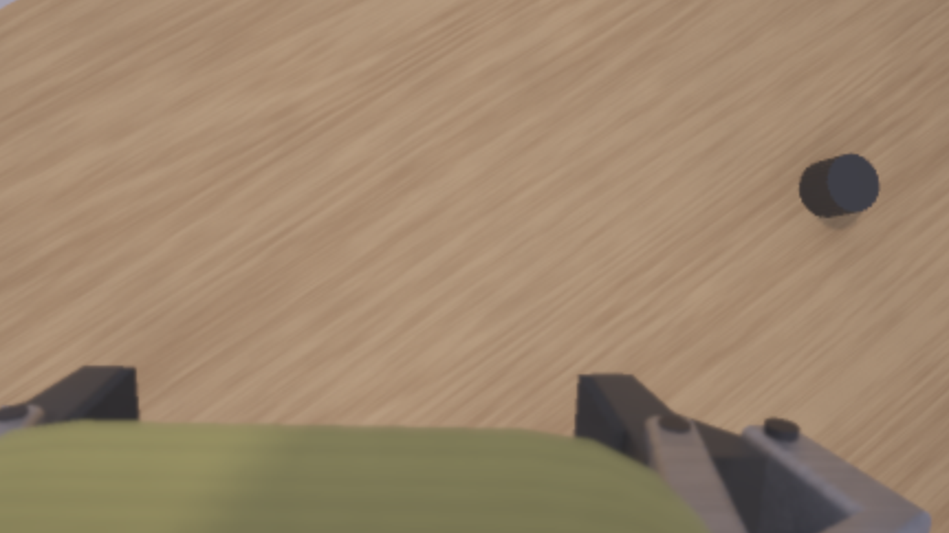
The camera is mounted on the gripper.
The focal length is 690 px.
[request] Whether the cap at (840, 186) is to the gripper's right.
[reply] Yes.
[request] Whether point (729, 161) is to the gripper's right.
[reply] Yes.
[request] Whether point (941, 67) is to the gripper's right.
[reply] Yes.
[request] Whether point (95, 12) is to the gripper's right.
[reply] No.
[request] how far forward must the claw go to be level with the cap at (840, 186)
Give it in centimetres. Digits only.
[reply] 11.7
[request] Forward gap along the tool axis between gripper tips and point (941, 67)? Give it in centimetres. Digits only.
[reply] 15.5
